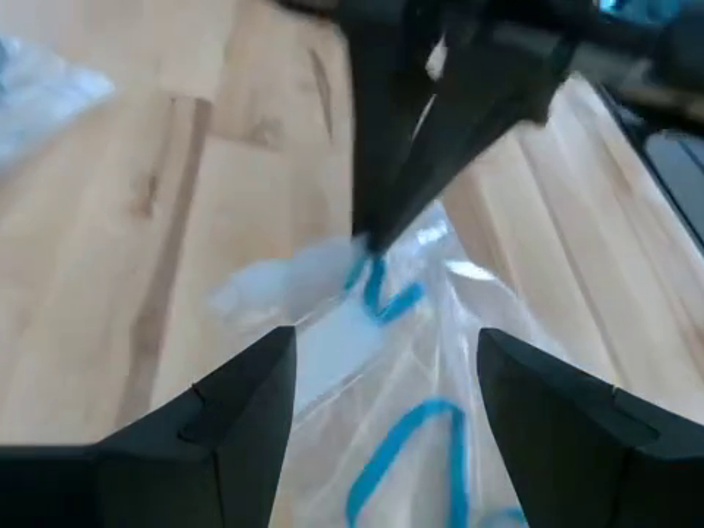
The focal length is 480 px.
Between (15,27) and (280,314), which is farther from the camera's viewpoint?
(15,27)

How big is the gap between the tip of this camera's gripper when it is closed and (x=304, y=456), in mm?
78

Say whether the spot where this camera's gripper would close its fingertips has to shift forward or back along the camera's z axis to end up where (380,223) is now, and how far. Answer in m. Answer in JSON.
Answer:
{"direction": "forward", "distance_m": 0.052}

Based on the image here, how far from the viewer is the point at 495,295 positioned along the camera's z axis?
253mm

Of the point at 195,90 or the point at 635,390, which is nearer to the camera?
the point at 635,390

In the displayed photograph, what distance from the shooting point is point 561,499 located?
2.87 inches

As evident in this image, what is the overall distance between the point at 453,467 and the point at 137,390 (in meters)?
0.121

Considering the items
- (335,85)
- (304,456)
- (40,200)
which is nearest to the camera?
(304,456)

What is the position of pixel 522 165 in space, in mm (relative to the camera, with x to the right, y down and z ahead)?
(124, -72, 347)

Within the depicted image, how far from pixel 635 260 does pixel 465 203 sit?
0.130 metres

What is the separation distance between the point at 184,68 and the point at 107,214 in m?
0.123

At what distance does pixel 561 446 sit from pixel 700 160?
271.1 centimetres

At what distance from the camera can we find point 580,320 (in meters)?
0.264

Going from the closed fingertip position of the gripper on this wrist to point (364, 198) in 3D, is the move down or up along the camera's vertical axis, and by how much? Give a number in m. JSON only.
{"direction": "up", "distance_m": 0.042}

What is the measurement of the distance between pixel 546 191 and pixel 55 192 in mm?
297

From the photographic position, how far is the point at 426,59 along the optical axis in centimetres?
15.5

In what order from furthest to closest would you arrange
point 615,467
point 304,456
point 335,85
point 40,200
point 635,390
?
point 335,85
point 635,390
point 40,200
point 304,456
point 615,467

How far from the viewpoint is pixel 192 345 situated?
0.578 ft

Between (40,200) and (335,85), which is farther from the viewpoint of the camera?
(335,85)

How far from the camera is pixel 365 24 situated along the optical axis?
0.144m

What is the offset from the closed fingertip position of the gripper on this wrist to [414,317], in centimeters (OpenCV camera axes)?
(2.1, 0.5, 11.3)

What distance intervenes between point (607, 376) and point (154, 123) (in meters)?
0.266

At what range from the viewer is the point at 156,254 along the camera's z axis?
7.65 inches

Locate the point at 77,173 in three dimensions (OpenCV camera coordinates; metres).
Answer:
(-0.120, -0.039, 0.204)

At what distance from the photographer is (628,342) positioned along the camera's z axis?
0.268m

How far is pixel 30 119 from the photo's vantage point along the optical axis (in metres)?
0.211

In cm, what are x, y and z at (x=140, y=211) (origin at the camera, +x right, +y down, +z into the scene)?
(-9.2, -2.3, 20.4)
